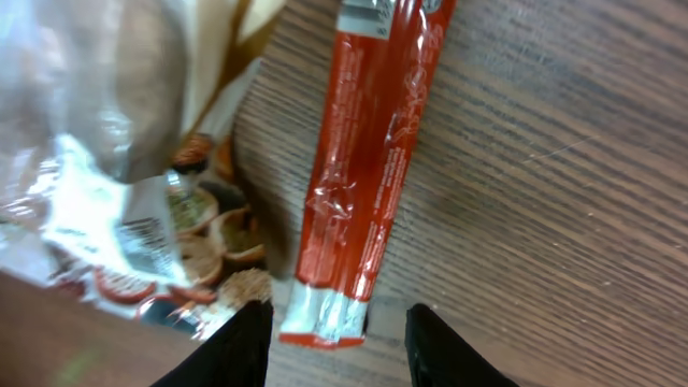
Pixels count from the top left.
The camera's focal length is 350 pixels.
The straight-line distance between the gripper tips and the packet at (366, 161) is 0.045 metres.
